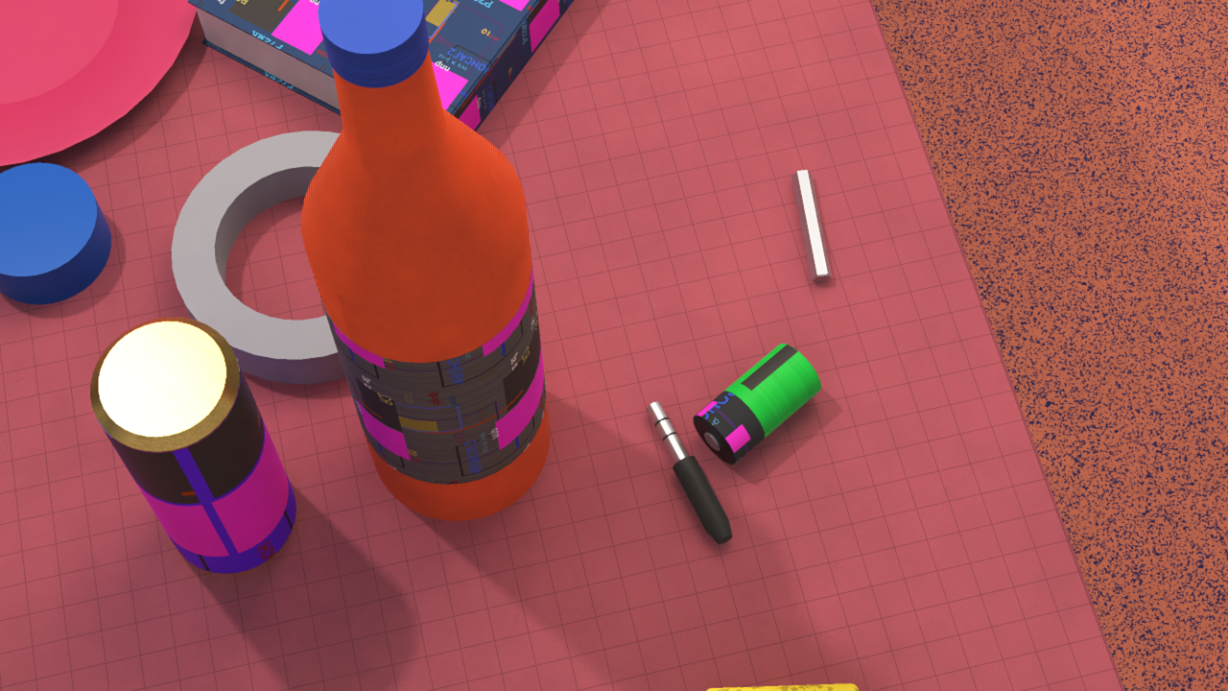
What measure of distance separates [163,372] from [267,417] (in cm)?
14.1

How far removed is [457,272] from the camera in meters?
0.630

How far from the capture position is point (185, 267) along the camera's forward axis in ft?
2.725

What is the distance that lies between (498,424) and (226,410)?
106 millimetres

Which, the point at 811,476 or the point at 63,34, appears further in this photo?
the point at 63,34

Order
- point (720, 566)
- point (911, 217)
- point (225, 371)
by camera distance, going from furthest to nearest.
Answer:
point (911, 217) > point (720, 566) > point (225, 371)

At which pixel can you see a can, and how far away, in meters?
[195, 442], 0.679 meters

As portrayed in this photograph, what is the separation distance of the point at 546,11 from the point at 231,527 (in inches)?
11.49

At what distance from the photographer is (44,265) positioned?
2.722 feet

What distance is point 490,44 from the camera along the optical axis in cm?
86.9

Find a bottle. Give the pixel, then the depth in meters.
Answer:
(425, 275), 0.627 meters

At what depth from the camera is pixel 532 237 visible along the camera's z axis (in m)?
0.862

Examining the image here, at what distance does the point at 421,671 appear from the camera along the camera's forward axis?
30.49 inches

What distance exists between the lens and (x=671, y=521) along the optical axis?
801 mm

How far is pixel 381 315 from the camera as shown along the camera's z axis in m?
0.639

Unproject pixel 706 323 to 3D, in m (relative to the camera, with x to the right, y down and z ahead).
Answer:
(0.040, -0.009, 0.842)

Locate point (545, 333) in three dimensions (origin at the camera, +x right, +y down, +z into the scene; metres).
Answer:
(-0.030, -0.005, 0.841)

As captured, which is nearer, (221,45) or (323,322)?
(323,322)

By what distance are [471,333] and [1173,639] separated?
4.111 ft
